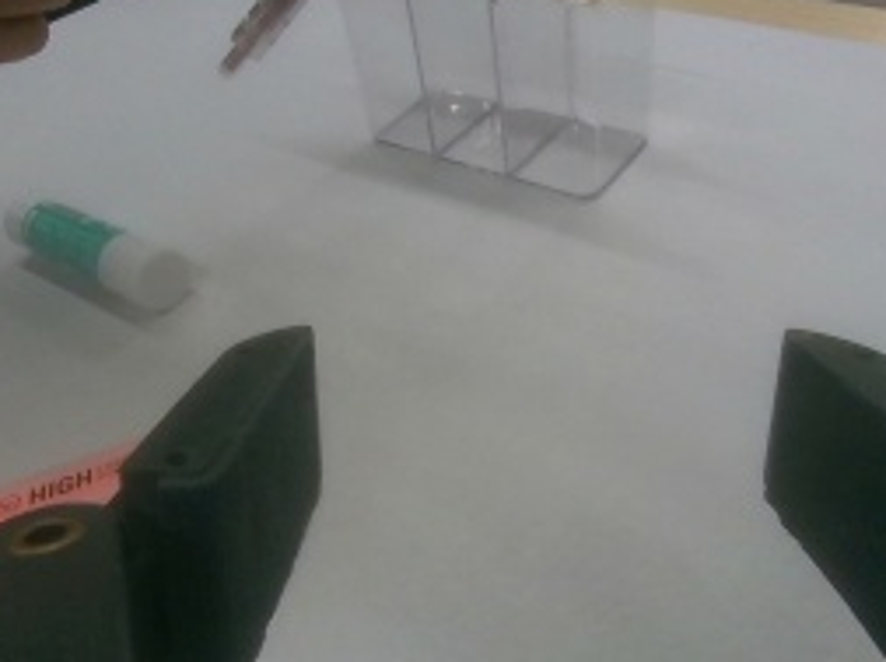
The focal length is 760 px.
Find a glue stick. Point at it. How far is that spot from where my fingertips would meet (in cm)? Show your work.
Where the fingertips would meet: at (535, 370), depth ≈ 11.2 cm
Glue stick: at (127, 264), depth ≈ 29.4 cm
Ahead = object depth - fingertip depth = 29.4 - 11.2 = 18.2 cm
Right of the fingertips ≈ -14.3 cm
Down from the fingertips ≈ -3.0 cm
Distance = √(ahead² + right² + down²) = √(18.2² + (-14.3)² + (-3.0)²) = 23.3 cm
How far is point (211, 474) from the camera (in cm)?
6.7
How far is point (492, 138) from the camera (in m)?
0.334
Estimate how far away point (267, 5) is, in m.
0.236
